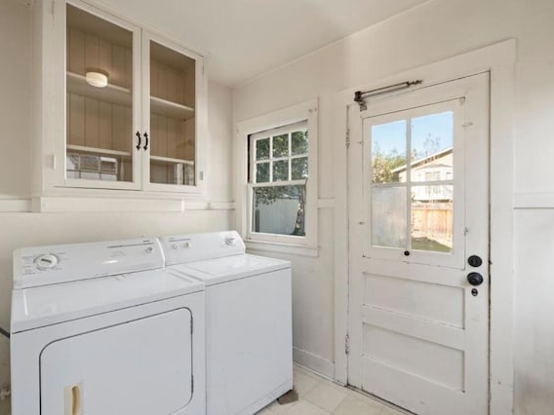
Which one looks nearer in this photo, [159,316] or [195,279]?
[159,316]

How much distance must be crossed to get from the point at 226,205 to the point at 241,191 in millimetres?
192

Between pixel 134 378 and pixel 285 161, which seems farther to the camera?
pixel 285 161

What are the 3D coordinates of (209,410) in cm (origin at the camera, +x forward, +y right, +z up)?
(156, -37, -110)

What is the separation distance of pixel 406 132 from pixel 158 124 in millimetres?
1611

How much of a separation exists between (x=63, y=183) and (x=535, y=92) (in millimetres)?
2427

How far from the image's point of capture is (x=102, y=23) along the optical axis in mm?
1654

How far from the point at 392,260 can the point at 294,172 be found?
3.50ft

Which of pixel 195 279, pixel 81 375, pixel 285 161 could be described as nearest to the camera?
pixel 81 375

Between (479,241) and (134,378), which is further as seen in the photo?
(479,241)

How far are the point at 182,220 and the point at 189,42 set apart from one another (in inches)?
53.0

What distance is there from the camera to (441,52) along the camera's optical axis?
1.67m

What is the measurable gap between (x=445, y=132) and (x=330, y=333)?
157 centimetres

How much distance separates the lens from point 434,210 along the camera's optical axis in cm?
172

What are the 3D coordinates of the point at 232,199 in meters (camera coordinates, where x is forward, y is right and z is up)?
(2.86, -0.44, 0.08)

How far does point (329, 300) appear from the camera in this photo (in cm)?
217

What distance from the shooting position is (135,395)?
1261 mm

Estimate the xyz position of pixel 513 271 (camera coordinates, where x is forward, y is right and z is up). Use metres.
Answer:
(1.48, 1.20, -0.32)

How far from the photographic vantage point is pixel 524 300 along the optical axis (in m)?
1.46

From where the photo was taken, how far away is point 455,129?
1.64 meters

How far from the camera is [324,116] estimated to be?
7.20ft

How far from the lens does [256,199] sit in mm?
2775

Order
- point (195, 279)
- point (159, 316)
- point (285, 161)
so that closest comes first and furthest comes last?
1. point (159, 316)
2. point (195, 279)
3. point (285, 161)
